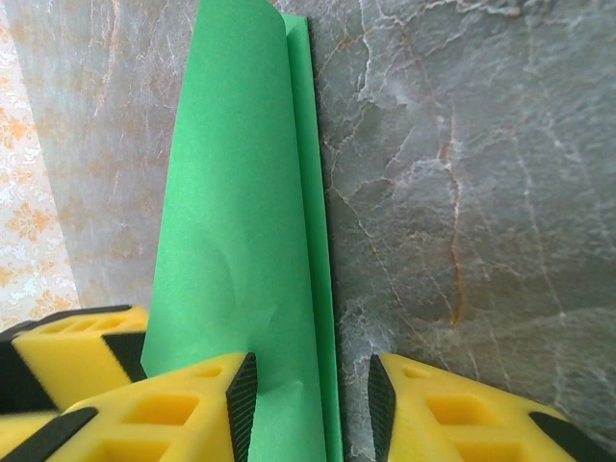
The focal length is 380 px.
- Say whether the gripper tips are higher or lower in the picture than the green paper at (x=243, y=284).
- lower
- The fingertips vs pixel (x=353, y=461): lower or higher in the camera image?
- higher
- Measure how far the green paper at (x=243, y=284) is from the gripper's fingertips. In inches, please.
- 1 inch
